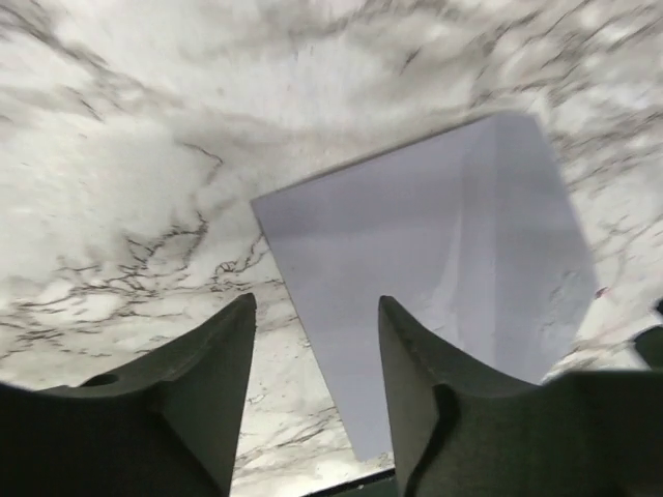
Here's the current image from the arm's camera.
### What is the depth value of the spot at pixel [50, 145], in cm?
I'd say 13.3 cm.

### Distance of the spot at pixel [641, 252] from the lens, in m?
That's 0.274 m.

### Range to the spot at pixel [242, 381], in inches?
Close to 4.8 in.

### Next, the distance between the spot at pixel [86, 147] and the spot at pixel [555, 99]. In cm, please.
I'd say 19.8 cm.

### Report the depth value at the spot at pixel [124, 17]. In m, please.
0.123 m, roughly.

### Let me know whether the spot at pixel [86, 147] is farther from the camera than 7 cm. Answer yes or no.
yes

